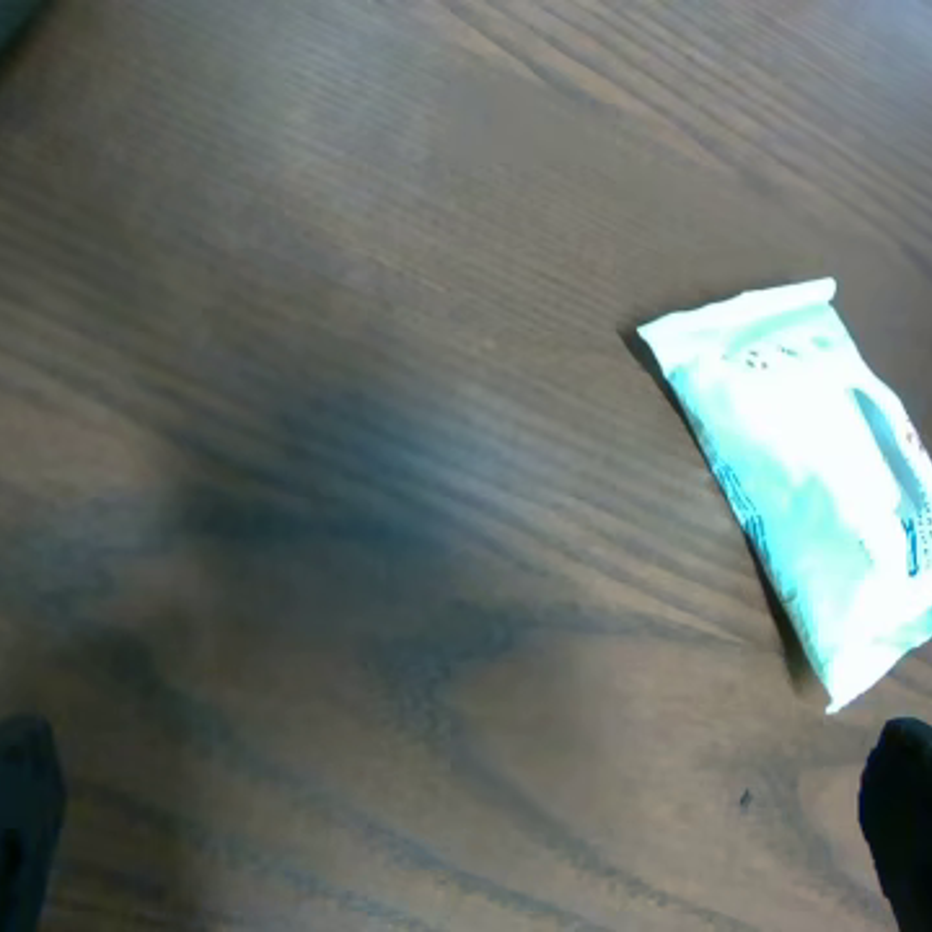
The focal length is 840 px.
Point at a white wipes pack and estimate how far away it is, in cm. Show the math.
Position in the image: (816, 454)
Edges: (736, 299), (912, 648)
Size in the image = √((912 − 736)² + (648 − 299)²) = 391 px
True size ≈ 11.9 cm
Distance from the camera = focal length × true size ÷ size in the image = 840 × 11.9 ÷ 391 = 25.6 cm
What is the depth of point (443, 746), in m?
0.20
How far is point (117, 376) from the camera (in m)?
0.20
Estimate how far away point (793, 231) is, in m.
0.32
